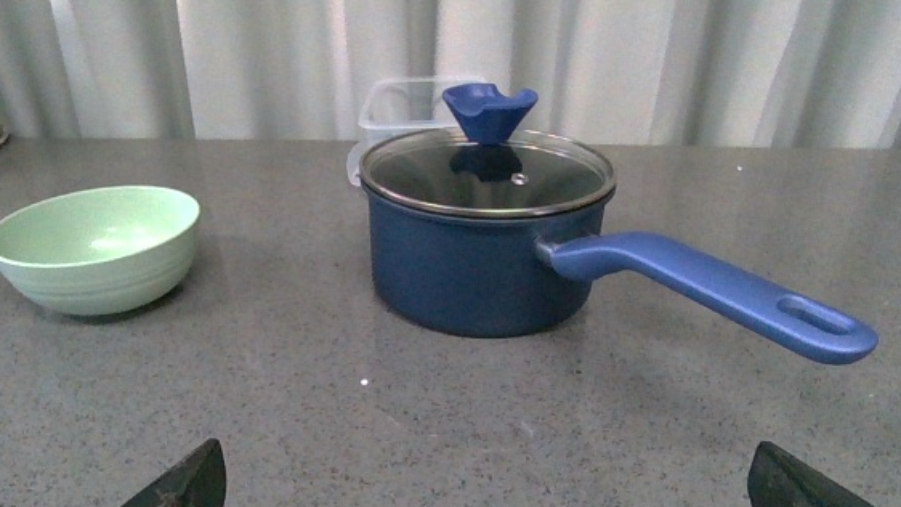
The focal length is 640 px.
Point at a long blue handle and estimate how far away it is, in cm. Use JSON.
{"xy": [711, 291], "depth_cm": 27.8}
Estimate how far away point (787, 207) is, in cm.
61.7
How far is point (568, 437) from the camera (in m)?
0.336
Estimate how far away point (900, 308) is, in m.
0.451
